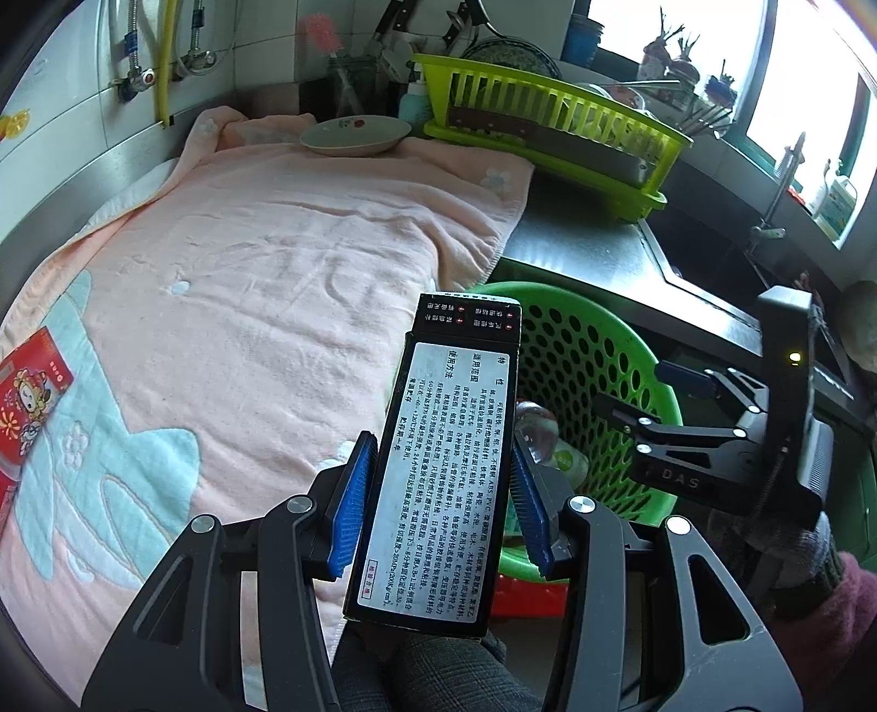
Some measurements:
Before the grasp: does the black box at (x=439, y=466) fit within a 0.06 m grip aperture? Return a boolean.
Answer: True
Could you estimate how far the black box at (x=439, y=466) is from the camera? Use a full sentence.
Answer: The depth of the black box at (x=439, y=466) is 0.099 m.
